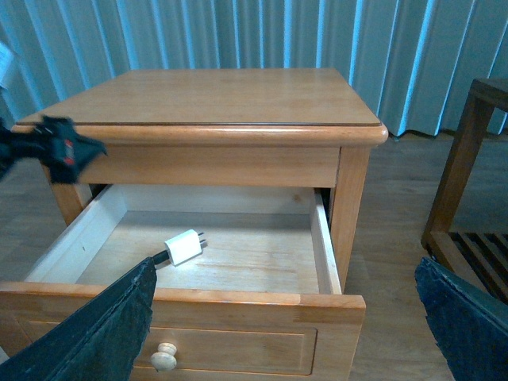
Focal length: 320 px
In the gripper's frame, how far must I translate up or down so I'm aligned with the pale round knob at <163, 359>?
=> It's 7.4 inches down in the gripper's frame.
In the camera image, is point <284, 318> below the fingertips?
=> Yes.
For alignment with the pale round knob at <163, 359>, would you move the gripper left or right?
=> left
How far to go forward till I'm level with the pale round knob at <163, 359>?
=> The pale round knob at <163, 359>: 3.4 inches.
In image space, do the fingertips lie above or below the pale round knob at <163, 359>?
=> The fingertips appear above the pale round knob at <163, 359> in the image.
